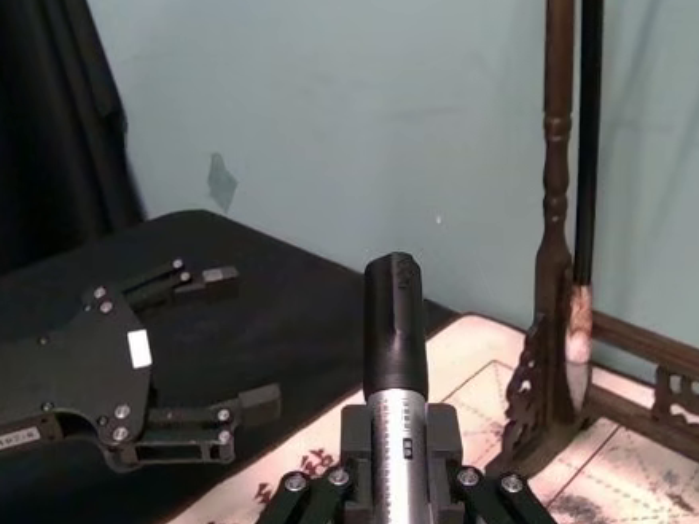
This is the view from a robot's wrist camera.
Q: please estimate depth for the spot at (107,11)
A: 78.3 centimetres.
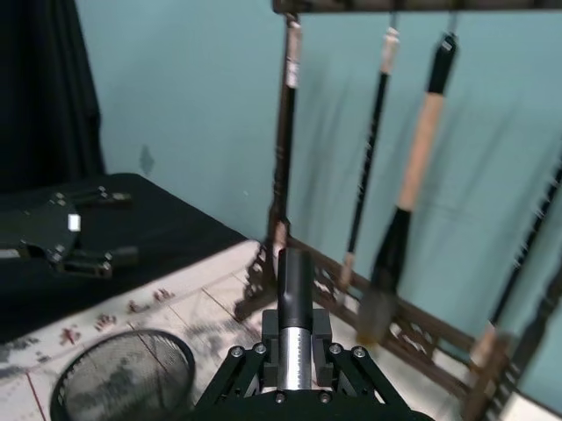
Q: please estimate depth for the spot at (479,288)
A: 35.7 centimetres.
